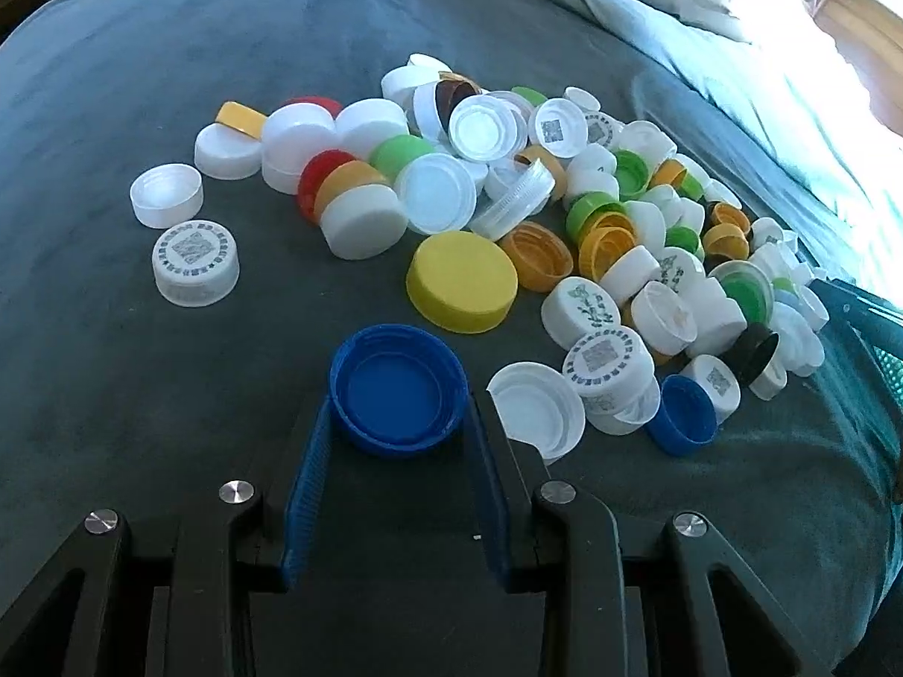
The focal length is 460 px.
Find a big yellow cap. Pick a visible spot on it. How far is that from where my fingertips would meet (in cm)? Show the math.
Where the fingertips would meet: at (391, 410), depth ≈ 13.1 cm
Big yellow cap: at (463, 283), depth ≈ 15.4 cm
Forward = object depth - fingertip depth = 15.4 - 13.1 = 2.3 cm
Right of the fingertips ≈ 2.4 cm
Down from the fingertips ≈ -3.7 cm
Straight-line distance = √(forward² + right² + down²) = √(2.3² + 2.4² + (-3.7)²) = 5.0 cm
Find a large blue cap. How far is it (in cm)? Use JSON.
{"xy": [395, 395], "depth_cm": 12.8}
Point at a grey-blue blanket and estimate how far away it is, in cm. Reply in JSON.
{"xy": [56, 234], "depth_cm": 14.6}
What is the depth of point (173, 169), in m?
0.164
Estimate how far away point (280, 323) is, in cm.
14.4
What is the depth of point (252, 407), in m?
0.125
